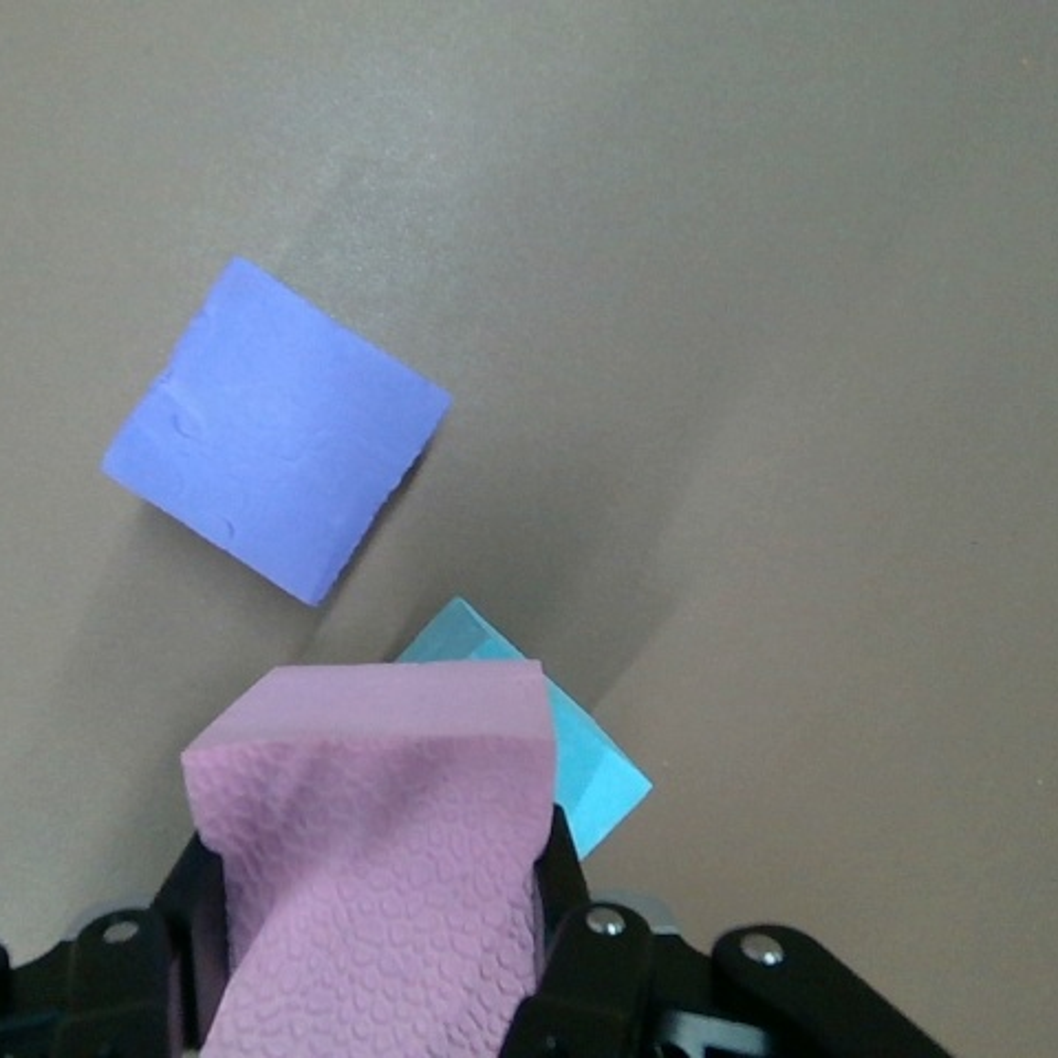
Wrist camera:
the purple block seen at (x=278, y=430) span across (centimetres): 5.8
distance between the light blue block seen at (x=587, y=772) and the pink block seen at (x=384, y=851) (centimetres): 9.0
